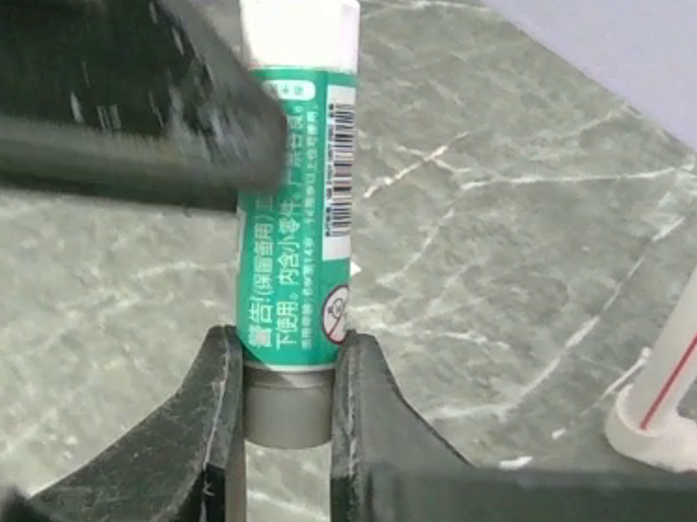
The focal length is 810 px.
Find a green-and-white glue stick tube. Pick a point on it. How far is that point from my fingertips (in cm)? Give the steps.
Where the fingertips would meet: pixel (305, 353), depth ≈ 14.9 cm
Green-and-white glue stick tube: pixel (297, 23), depth ≈ 12.6 cm
Forward = object depth - fingertip depth = 12.6 - 14.9 = -2.3 cm
Right of the fingertips ≈ 0.0 cm
Down from the fingertips ≈ -5.4 cm
Total distance = √(forward² + right² + down²) = √((-2.3)² + 0.0² + (-5.4)²) = 5.9 cm
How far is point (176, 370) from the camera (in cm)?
54.9
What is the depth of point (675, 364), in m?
0.385
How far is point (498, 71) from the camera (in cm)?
68.7
